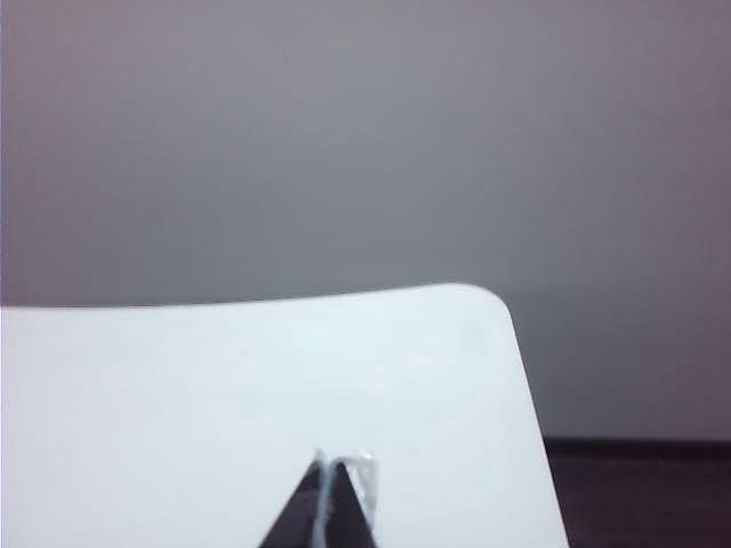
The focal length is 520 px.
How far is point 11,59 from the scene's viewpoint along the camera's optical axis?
730 millimetres

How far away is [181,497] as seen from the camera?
33.2cm

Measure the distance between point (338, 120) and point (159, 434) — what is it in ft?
1.66

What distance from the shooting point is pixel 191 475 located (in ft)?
1.14

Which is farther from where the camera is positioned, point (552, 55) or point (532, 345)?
point (532, 345)

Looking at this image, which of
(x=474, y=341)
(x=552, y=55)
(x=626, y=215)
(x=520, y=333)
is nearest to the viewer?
(x=474, y=341)

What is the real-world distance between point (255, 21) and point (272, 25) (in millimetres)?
23

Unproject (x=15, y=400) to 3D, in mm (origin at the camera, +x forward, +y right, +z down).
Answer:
(412, -282, 101)

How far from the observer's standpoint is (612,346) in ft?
3.04

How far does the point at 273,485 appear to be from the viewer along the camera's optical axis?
1.103ft

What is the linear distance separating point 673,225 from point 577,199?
0.15 metres

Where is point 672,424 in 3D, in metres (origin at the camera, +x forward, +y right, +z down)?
(1.021, 0.587, 0.297)

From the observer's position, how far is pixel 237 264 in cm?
89.2

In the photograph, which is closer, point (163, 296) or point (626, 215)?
point (626, 215)

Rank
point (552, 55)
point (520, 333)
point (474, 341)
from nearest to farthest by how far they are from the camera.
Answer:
point (474, 341) → point (552, 55) → point (520, 333)

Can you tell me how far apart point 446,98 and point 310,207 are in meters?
0.26

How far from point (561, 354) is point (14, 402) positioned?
32.48 inches

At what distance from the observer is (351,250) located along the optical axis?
85.8 cm

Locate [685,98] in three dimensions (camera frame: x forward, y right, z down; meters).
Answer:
(0.689, 0.415, -0.229)

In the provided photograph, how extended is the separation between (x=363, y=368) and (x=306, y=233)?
46.2 centimetres

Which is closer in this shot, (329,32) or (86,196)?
(329,32)

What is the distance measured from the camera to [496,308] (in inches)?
18.54

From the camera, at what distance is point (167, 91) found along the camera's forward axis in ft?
2.43
